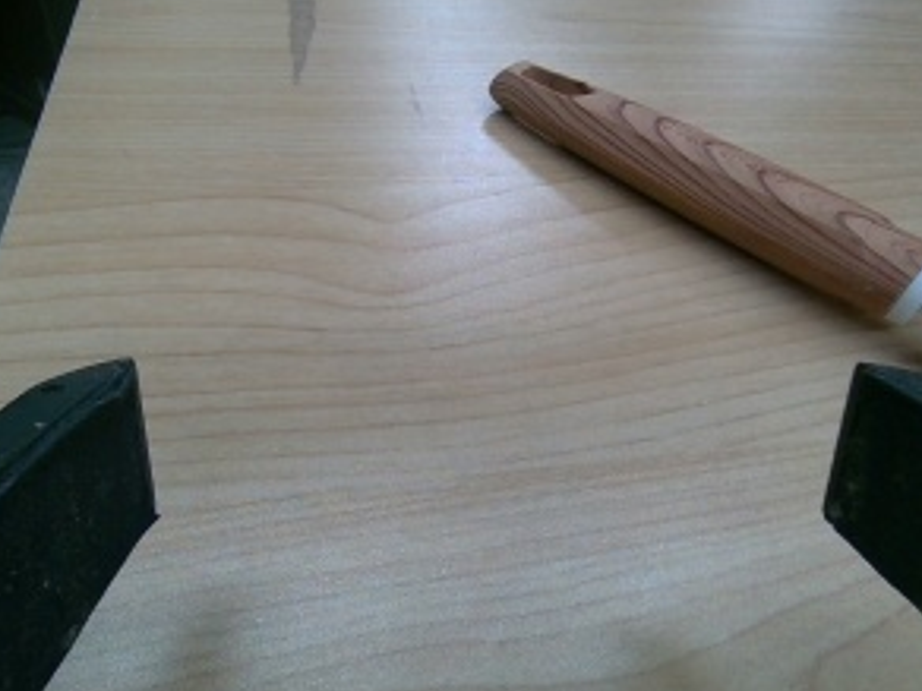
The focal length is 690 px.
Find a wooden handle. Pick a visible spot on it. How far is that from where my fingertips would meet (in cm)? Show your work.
Where the fingertips would meet: at (477, 384), depth ≈ 11.2 cm
Wooden handle: at (759, 206), depth ≈ 15.8 cm
Ahead = object depth - fingertip depth = 15.8 - 11.2 = 4.6 cm
Right of the fingertips ≈ 6.9 cm
Down from the fingertips ≈ -4.0 cm
Distance = √(ahead² + right² + down²) = √(4.6² + 6.9² + (-4.0)²) = 9.2 cm
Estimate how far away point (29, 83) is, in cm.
127.8
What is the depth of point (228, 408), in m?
0.136
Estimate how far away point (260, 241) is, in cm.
16.4
